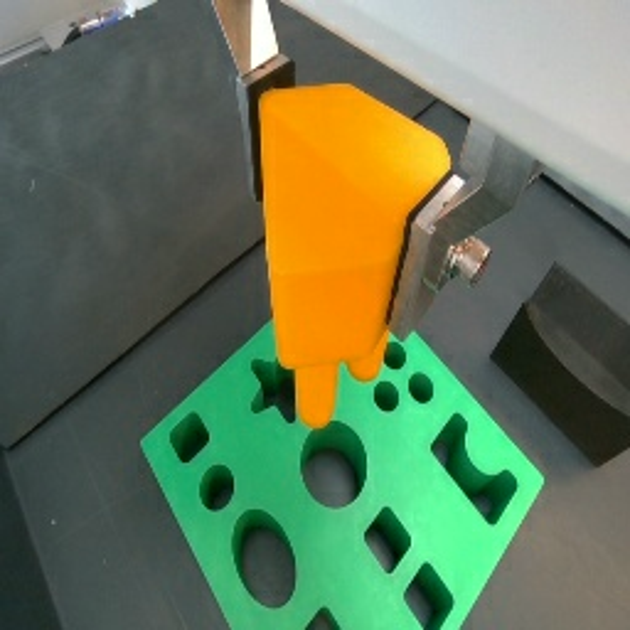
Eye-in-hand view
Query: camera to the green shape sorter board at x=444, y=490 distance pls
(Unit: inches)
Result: roughly 11.5 inches
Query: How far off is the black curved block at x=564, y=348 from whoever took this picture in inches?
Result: roughly 15.7 inches
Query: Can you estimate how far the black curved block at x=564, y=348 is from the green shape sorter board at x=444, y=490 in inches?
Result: roughly 8.3 inches
